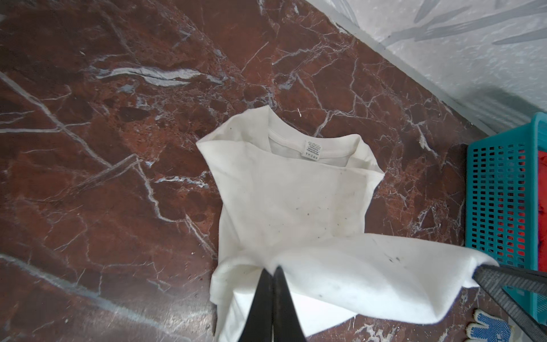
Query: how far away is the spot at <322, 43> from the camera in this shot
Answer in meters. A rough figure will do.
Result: 0.30 m
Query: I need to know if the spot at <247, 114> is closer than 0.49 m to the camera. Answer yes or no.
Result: yes
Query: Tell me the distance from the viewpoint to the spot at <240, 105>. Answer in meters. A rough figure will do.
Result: 0.25 m
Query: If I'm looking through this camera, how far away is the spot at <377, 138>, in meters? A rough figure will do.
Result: 0.33 m
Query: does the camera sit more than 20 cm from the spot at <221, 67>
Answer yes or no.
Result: yes
